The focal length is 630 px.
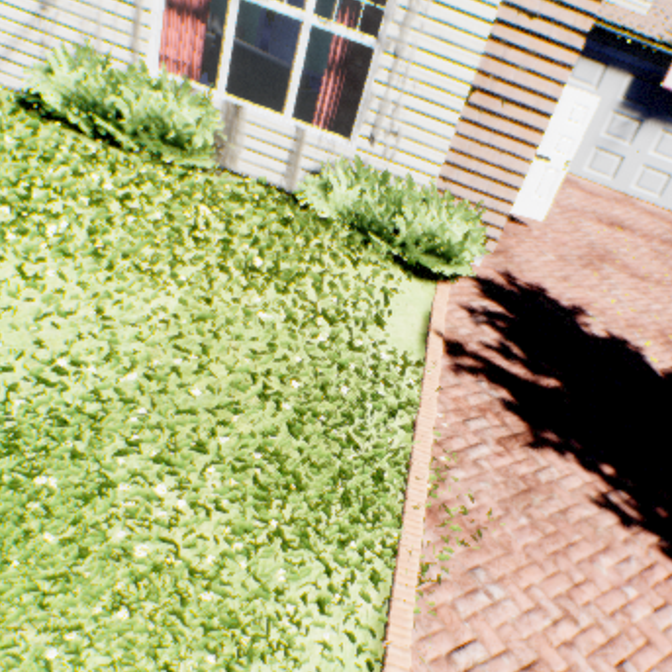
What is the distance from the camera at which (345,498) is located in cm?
515

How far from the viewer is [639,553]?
547 centimetres

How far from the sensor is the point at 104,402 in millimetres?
5412

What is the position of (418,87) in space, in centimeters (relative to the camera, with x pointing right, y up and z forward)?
(106, 305, 823)

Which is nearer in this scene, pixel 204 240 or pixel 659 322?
pixel 204 240

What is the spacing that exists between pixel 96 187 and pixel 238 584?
4966mm

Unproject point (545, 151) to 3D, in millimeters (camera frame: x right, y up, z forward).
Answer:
(3717, 3169, 11281)

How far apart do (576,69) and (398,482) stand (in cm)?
1489

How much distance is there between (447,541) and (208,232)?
432 centimetres

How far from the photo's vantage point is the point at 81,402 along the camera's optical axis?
537 cm

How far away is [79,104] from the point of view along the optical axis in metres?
8.54

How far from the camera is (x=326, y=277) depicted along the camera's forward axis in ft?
24.7

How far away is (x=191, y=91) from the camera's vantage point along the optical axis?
871 cm

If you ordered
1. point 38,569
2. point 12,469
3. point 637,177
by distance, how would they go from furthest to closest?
point 637,177
point 12,469
point 38,569

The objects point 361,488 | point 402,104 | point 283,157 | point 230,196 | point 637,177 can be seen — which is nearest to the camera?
point 361,488

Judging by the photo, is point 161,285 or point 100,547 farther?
point 161,285

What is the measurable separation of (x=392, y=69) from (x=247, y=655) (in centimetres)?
698

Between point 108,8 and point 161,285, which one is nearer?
point 161,285

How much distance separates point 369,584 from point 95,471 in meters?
2.24

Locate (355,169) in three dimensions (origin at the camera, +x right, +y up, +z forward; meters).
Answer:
(0.30, 2.19, 8.82)

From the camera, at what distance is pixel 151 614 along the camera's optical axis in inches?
156

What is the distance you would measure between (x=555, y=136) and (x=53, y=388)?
9301 millimetres

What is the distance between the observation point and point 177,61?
9.14m
